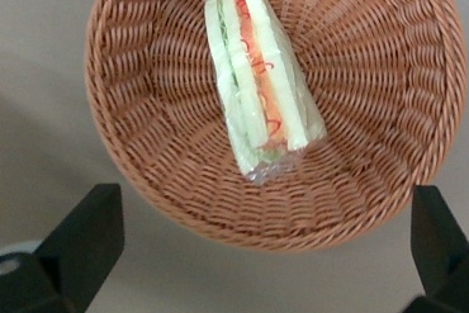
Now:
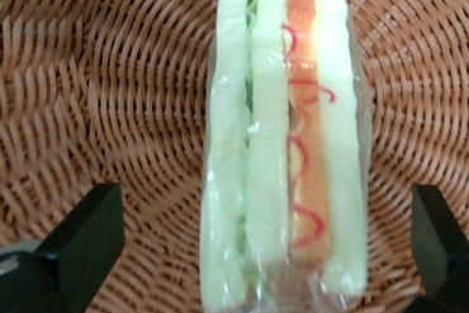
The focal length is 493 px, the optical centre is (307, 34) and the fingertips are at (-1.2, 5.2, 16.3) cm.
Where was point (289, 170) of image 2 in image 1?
[262, 106]
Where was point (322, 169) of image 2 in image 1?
[274, 100]
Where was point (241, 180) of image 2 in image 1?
[241, 118]
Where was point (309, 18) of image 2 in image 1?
[251, 31]
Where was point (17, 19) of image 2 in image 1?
[114, 57]
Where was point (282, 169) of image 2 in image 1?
[258, 107]
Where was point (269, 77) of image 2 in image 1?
[241, 68]
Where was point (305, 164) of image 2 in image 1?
[266, 101]
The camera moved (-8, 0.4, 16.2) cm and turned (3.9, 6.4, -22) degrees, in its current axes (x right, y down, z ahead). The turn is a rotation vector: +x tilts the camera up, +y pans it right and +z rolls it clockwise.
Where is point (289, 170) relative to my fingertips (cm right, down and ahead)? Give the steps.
In image 1: (262, 106)
Lens distortion: small
Without the rotation = (262, 106) rotated by (-3.9, -6.4, 22) degrees = (175, 108)
Disparity in x = 175 − 289 = -114 px
Pixels from centre = 175 − 307 = -132 px
Depth = (focal length × move right − pixels from centre × move ahead) ÷ disparity = (493 × (-8) − (-132) × 16.2) ÷ (-114) = (-3944 − (-2138.4)) ÷ (-114) = -1805.6 ÷ (-114) = 15.8 cm
Right of the camera = (x − centre x) × depth ÷ focal length = (289 − 307) × 15.8 ÷ 493 = -0.6 cm
Down from the camera = (y − centre y) × depth ÷ focal length = (170 − 34) × 15.8 ÷ 493 = 4.4 cm
From the fingertips = (right, down, depth) − fingertips = (-0.6, 4.4, 15.8) − (-1.2, 5.2, 16.3) = (0.6, -0.8, -0.5) cm
Between the fingers? yes
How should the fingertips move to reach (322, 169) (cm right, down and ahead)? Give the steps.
In image 1: (274, 100)
Lens distortion: small
Without the rotation = (274, 100) rotated by (-3.9, -6.4, 22) degrees = (189, 107)
Disparity in x = 189 − 322 = -133 px
Pixels from centre = 189 − 307 = -118 px
Depth = (focal length × move right − pixels from centre × move ahead) ÷ disparity = (493 × (-8) − (-118) × 16.2) ÷ (-133) = (-3944 − (-1911.6)) ÷ (-133) = -2032.4 ÷ (-133) = 15.3 cm
Right of the camera = (x − centre x) × depth ÷ focal length = (322 − 307) × 15.3 ÷ 493 = 0.5 cm
Down from the camera = (y − centre y) × depth ÷ focal length = (169 − 34) × 15.3 ÷ 493 = 4.2 cm
From the fingertips = (right, down, depth) − fingertips = (0.5, 4.2, 15.3) − (-1.2, 5.2, 16.3) = (1.7, -1.0, -1.0) cm
Between the fingers? maybe
